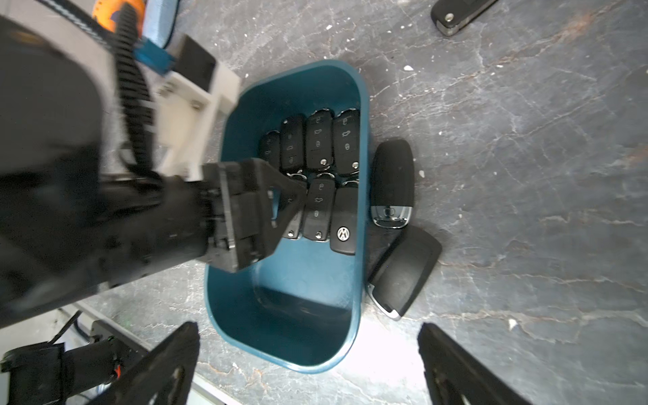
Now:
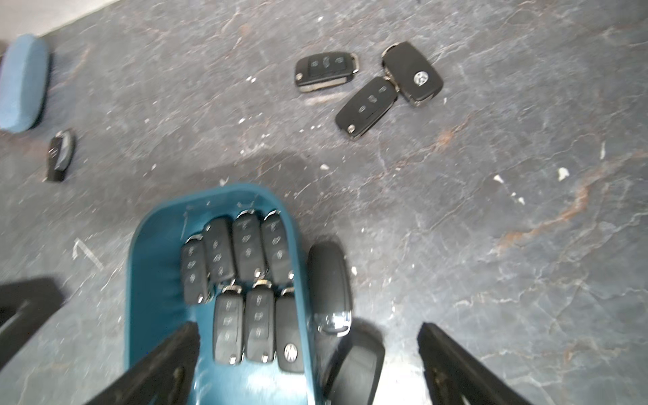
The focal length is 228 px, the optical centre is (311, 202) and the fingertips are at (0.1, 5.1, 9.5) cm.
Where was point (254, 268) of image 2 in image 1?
[321, 158]
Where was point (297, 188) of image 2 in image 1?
[374, 91]
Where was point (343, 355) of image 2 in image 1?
[395, 246]
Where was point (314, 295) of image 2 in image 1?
[375, 188]
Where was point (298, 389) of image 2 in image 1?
[346, 268]
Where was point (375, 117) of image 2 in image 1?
[482, 5]
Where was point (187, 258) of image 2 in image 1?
[265, 147]
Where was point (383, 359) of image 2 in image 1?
[438, 260]
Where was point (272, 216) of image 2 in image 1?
[346, 112]
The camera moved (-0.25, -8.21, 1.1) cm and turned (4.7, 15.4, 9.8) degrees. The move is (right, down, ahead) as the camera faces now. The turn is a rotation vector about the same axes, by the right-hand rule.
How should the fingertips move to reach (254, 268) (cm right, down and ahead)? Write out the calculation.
Match in image 1: (321, 158)
Lens distortion: small, but non-square pixels can throw off triangulation
Depth by eye ≈ 23.0 cm
Right of the camera ≈ -5.8 cm
Down from the camera ≈ 6.2 cm
Offset = (right, down, depth) - fingertips = (-5.8, 6.2, 23.0) - (0.1, 5.1, 9.5) = (-5.9, 1.1, 13.5) cm
Between the fingers? no
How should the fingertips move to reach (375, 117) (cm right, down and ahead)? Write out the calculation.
Match in image 1: (482, 5)
Lens distortion: small
Without the rotation = (482, 5) rotated by (-4.7, -15.4, -9.8) degrees = (367, 40)
Shift in y = 40 - 117 = -77 px
Pixels from centre = 40 - 202 = -162 px
Depth = (focal length * move down - pixels from centre * move ahead) / shift = (228 * (-8.21) - (-162) * 1.1) / (-77) = (-1871.88 - (-178.2)) / (-77) = -1693.68 / (-77) = 22.0 cm
Right of the camera ≈ 6.1 cm
Down from the camera ≈ -7.7 cm
Offset = (right, down, depth) - fingertips = (6.1, -7.7, 22.0) - (0.1, 5.1, 9.5) = (6.0, -12.8, 12.5) cm
Between the fingers? no
